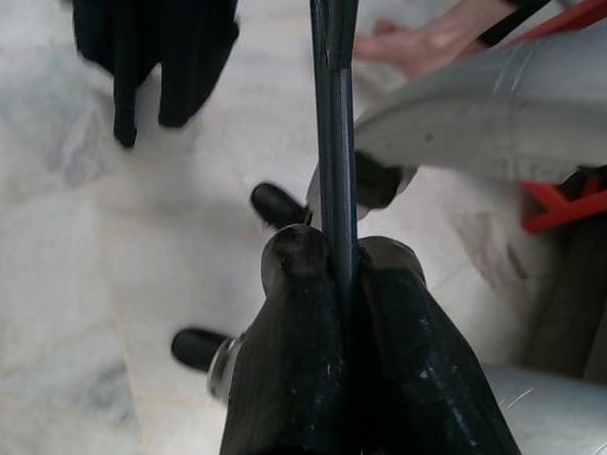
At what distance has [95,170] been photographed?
694 millimetres

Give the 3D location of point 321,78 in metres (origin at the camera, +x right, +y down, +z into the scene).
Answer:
(0.003, -0.030, 0.084)

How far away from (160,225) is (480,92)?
0.572 m

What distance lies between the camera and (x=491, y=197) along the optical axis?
1.005m

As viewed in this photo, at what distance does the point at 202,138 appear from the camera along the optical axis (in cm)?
75.7

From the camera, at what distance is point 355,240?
8.1cm

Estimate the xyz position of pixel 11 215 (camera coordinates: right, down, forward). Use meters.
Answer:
(-0.453, -0.018, 0.646)

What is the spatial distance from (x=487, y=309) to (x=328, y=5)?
981 mm

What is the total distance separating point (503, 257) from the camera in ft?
3.231

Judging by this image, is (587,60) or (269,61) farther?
(269,61)

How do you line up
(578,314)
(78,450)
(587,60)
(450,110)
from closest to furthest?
(587,60) → (450,110) → (78,450) → (578,314)

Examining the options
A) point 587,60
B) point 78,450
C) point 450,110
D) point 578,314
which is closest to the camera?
point 587,60

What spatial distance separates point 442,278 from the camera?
2.974 feet

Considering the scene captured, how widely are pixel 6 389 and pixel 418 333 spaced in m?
0.742

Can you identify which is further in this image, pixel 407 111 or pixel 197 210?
pixel 197 210

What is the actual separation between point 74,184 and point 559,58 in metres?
0.683

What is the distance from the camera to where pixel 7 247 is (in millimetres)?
638

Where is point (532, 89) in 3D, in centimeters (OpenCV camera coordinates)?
(14.0, -8.5, 25.4)

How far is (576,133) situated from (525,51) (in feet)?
0.201

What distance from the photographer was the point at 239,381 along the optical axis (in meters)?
0.064

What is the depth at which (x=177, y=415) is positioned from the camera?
26.43 inches

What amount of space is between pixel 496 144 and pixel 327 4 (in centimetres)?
24.7

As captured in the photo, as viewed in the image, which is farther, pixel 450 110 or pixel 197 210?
pixel 197 210
